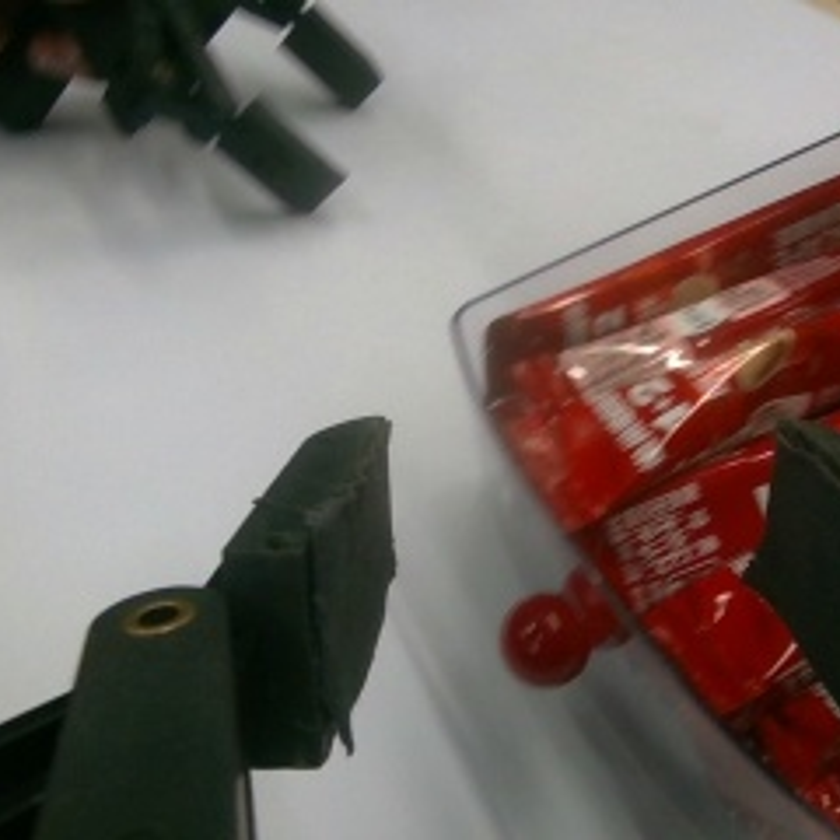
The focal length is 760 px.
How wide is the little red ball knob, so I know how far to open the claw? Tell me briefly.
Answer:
The span of the little red ball knob from edge to edge is 1.5 cm.
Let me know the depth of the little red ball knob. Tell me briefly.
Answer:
The estimated depth of the little red ball knob from the camera is 13.7 cm.
